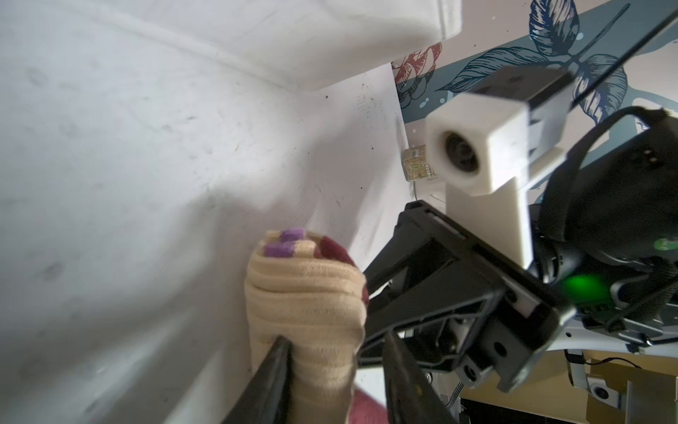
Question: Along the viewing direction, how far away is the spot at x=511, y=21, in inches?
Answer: About 16.8 inches

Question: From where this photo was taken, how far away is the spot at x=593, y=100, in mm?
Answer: About 431 millimetres

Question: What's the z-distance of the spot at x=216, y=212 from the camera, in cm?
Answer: About 10.0 centimetres

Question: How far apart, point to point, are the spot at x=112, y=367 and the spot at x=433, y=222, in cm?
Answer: About 15.5 centimetres

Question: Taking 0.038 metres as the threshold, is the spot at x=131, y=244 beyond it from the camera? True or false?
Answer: True

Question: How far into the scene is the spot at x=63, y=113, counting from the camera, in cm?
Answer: About 6.3 centimetres

